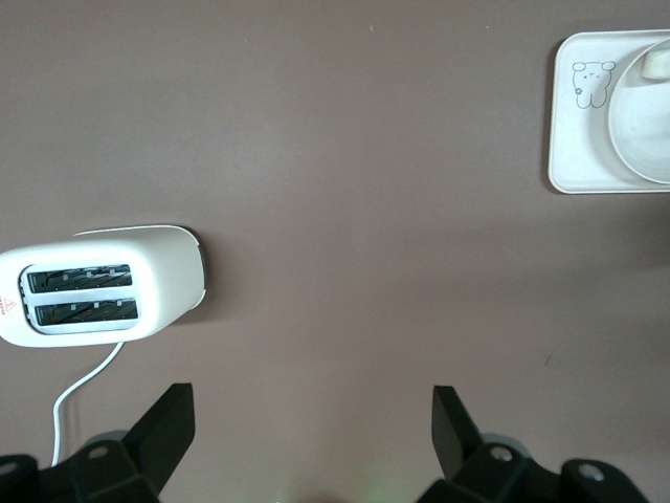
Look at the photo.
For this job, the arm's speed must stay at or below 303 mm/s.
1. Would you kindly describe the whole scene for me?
A white two-slot toaster with a white cord is on the left, and a white tray with a bear-like drawing is at the upper right, holding a round dish with a pale piece in it. Two black gripper fingers reach in from the bottom edge. The area between the objects is mostly clear.
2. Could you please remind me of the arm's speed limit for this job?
The arm's speed limit is 303 mm/s.
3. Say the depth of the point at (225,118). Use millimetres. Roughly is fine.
603 millimeters
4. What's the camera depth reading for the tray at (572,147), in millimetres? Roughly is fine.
593 millimeters
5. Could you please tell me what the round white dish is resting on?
A white tray
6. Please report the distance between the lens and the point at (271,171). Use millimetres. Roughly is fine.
614 millimeters
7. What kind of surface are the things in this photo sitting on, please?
A plain greyish-brown surface
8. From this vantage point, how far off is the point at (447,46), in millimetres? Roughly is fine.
579 millimeters
